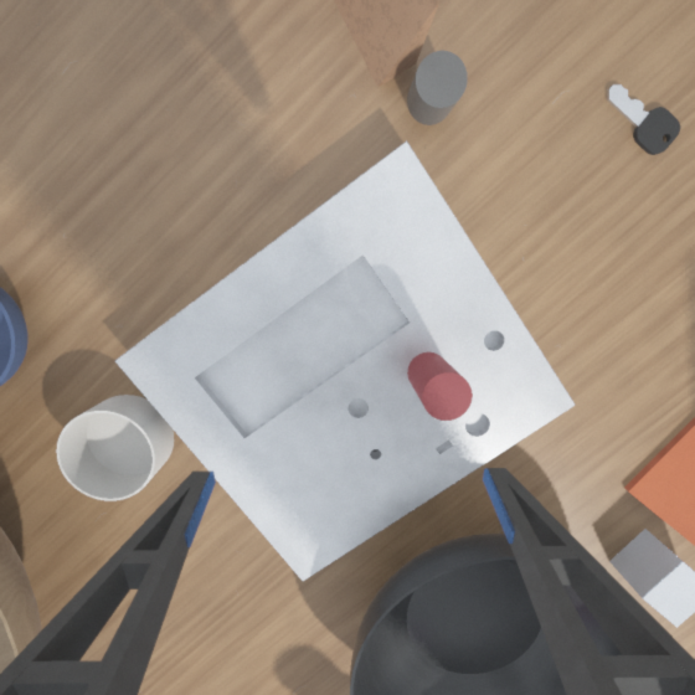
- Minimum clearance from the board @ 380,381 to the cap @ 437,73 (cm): 1.5
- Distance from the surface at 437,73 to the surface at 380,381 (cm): 13.9
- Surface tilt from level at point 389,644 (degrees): 33
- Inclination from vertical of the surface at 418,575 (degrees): 3
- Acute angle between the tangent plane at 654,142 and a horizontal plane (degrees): 0
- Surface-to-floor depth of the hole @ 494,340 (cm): 0.7
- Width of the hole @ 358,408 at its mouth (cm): 1.0
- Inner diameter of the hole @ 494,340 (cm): 1.0
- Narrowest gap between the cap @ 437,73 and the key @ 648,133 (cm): 7.4
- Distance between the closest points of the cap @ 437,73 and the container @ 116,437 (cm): 19.8
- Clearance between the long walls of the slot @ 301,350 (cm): 4.0
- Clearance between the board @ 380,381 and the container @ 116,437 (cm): 0.7
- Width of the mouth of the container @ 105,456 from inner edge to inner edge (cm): 4.6
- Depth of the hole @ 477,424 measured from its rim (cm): 0.5
